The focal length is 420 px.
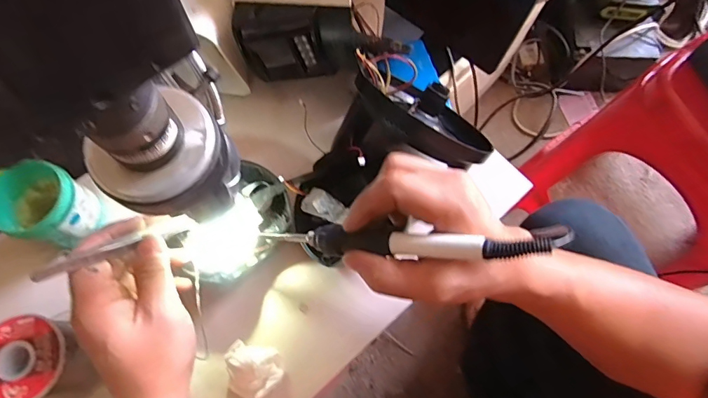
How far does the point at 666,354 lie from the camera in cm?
30.4

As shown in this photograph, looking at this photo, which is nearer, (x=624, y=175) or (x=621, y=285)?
(x=621, y=285)

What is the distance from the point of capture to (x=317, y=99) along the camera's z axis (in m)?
0.44

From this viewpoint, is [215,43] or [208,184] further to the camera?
[215,43]

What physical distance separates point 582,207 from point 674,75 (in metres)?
0.23

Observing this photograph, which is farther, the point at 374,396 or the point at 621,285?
the point at 374,396

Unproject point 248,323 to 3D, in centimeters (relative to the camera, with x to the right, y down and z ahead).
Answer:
(-9.3, 10.9, 37.0)

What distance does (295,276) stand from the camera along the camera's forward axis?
15.19 inches

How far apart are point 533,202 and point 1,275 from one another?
756 millimetres

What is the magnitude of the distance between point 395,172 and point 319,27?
0.17 m

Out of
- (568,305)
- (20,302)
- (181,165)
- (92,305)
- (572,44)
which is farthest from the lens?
(572,44)

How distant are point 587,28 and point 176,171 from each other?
3.171 ft

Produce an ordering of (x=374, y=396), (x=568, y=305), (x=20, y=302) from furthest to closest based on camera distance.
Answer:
1. (x=374, y=396)
2. (x=20, y=302)
3. (x=568, y=305)

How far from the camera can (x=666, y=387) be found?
1.067ft

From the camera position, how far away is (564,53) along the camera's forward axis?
896 millimetres

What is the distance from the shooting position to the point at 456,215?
0.803ft

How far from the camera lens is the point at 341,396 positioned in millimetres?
765

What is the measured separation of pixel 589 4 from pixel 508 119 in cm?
28.1

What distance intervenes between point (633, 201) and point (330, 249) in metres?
0.84

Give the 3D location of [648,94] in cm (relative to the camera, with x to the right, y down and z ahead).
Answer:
(36.0, -12.7, 51.6)

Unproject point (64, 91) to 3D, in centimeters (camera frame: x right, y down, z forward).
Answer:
(-7.5, -2.8, 10.8)

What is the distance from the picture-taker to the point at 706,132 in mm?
472

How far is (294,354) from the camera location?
36.6 cm
